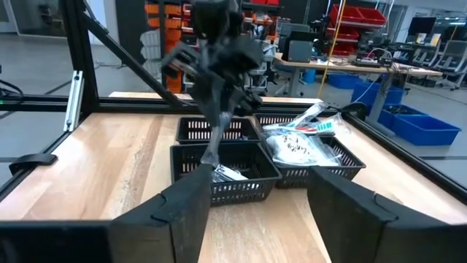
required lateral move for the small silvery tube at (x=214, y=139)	left
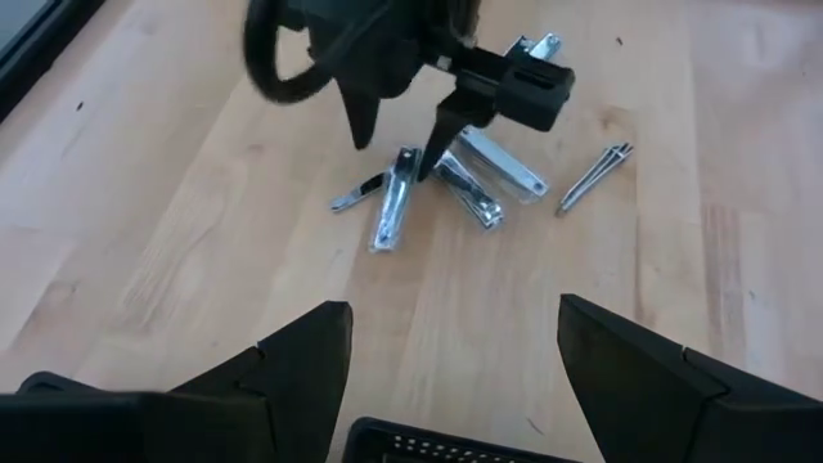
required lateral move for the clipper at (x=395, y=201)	left
